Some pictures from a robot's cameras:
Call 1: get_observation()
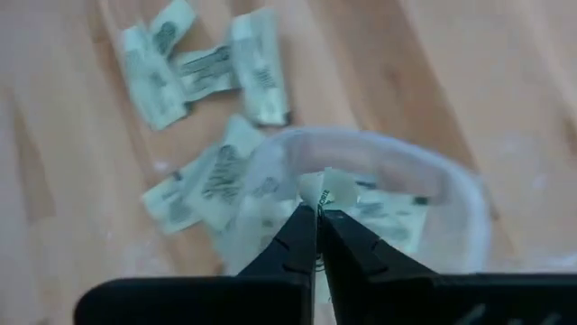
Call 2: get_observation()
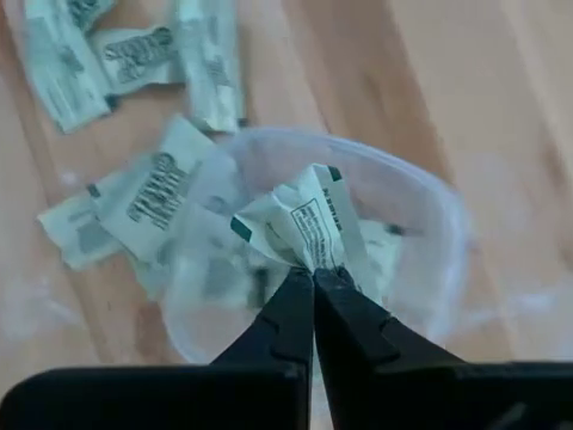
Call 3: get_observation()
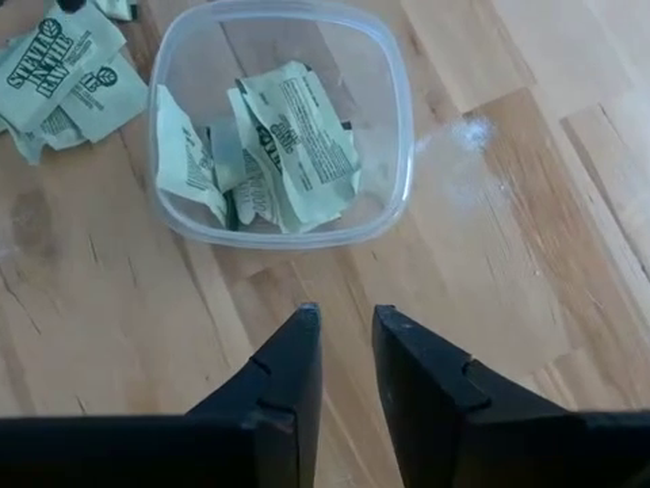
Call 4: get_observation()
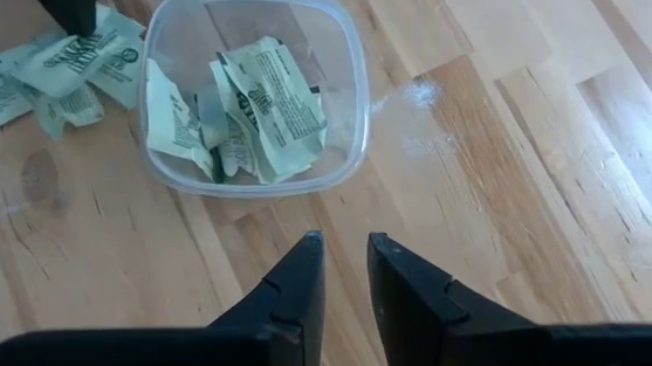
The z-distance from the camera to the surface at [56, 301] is 17.0 cm.
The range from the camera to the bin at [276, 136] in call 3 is 16.7 cm.
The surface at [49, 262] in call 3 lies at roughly 18.1 cm from the camera.
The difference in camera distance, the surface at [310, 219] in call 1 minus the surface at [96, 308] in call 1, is 5.3 cm.
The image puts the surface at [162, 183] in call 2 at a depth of 16.9 cm.
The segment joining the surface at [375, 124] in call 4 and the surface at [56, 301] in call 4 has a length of 17.8 cm.
